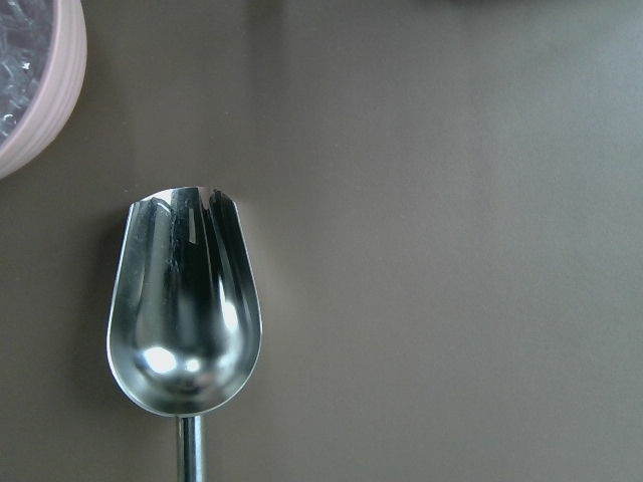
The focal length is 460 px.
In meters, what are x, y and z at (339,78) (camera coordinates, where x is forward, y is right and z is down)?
(0.330, 0.012, -0.114)

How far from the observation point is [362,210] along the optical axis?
33.6 cm

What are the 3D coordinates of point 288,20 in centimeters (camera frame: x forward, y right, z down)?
(32.7, -2.4, -15.4)

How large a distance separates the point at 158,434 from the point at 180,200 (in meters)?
0.173

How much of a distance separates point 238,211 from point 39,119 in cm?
13.3

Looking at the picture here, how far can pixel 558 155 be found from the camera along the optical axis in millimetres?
338

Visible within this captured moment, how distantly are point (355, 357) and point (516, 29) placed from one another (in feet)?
0.868

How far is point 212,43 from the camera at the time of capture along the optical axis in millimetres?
326

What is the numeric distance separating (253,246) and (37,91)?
16.1 centimetres

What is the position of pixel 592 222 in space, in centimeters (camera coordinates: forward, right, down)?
(34.2, 19.8, -1.3)

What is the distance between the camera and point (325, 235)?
1.104ft

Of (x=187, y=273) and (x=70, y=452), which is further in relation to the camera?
(x=70, y=452)

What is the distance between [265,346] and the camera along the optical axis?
0.340 m

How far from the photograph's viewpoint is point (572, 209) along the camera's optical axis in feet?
1.118

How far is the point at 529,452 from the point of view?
35.1 cm

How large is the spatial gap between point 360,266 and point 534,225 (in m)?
0.132

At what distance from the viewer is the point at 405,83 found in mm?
332

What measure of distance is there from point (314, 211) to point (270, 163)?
47 millimetres

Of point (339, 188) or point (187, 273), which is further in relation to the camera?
point (339, 188)

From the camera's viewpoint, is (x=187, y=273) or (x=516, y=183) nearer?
(x=187, y=273)

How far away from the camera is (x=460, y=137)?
1.100 feet
